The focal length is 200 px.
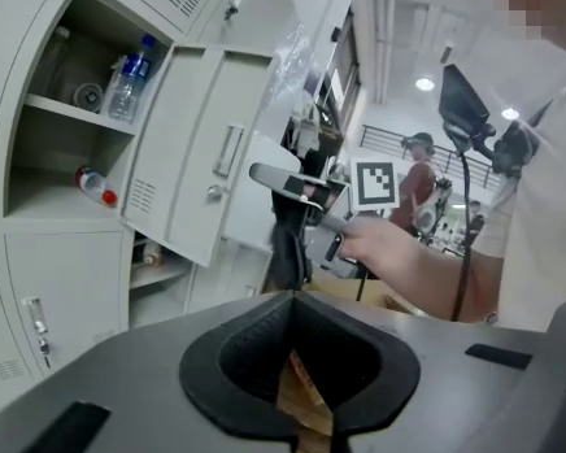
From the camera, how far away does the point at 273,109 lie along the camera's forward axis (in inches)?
33.29

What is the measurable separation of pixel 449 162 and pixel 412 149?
534.1 centimetres

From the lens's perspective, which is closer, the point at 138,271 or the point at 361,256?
the point at 361,256

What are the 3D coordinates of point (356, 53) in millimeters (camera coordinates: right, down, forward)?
(1837, -4243, 3552)

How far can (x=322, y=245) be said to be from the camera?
0.256m

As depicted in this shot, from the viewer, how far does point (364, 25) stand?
8.544 feet

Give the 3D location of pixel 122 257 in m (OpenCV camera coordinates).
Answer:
(-0.405, 0.091, 0.426)

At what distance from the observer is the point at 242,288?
70.3 centimetres

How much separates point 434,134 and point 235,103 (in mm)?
6654

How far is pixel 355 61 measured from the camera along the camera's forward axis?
3.845m

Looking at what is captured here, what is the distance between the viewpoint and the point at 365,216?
24.1cm

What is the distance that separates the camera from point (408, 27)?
7.860 ft

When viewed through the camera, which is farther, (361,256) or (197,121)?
(197,121)

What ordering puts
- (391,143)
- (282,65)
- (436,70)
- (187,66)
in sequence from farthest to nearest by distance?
(391,143) > (436,70) > (282,65) > (187,66)

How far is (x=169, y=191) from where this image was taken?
363mm

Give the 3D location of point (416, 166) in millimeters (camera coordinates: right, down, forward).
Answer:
(1047, -442, 1304)

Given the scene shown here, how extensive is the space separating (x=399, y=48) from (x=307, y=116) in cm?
454.2

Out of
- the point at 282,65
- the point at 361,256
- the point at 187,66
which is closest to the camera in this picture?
the point at 361,256

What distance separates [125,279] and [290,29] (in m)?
1.086

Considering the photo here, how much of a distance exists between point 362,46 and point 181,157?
5.367 meters

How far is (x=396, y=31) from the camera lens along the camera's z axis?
2.614m

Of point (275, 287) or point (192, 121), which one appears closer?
point (192, 121)

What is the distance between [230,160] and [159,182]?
6.78 inches
